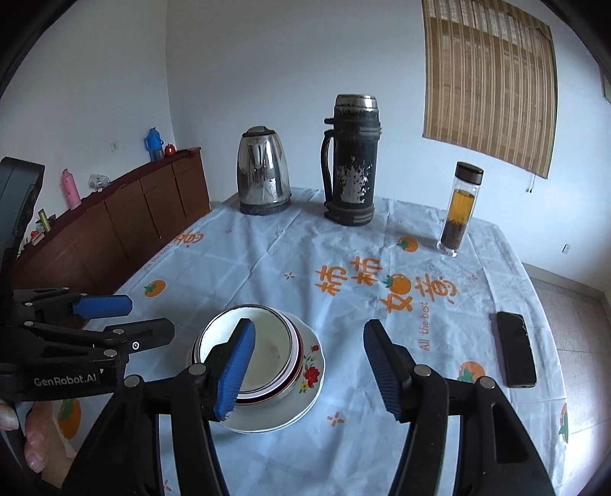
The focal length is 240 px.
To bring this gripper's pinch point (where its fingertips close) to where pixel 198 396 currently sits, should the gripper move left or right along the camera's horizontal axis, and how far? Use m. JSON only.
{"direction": "left", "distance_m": 0.040}

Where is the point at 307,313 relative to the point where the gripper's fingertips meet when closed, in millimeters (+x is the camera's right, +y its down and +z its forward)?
(-2, 45, 243)

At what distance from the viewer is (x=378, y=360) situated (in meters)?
0.103

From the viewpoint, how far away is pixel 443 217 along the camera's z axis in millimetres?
635

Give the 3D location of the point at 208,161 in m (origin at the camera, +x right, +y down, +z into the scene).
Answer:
(-1.066, -1.089, 2.188)

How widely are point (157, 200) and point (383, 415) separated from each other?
2.299m

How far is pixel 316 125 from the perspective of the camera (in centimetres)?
162.7

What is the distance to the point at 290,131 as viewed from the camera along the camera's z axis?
173.1 cm

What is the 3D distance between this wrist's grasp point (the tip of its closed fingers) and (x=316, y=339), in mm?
166

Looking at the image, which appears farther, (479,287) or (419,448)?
(479,287)

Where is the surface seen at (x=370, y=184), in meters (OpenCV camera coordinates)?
(0.153, -0.190, 0.534)

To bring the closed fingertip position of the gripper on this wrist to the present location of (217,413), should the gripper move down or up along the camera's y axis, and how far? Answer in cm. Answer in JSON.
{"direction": "down", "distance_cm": 1.7}

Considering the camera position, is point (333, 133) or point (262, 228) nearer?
point (333, 133)

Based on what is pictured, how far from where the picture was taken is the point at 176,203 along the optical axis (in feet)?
6.676

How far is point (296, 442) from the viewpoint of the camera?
21.3cm

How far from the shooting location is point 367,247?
513 mm

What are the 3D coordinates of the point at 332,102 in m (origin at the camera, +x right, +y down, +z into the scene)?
(0.181, -1.216, 1.468)

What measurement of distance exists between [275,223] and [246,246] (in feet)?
0.387

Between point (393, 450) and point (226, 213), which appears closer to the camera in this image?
point (393, 450)

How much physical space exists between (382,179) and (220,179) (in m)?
1.652

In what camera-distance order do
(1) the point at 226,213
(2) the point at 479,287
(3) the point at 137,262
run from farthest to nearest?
(3) the point at 137,262 > (1) the point at 226,213 > (2) the point at 479,287

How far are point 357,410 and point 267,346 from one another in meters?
0.140

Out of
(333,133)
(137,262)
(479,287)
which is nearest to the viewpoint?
(479,287)

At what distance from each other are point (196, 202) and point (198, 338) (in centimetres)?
244.9

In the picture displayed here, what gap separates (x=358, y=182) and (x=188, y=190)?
2.198 m

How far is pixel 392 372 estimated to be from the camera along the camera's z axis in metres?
0.085

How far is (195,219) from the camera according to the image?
2.367 metres
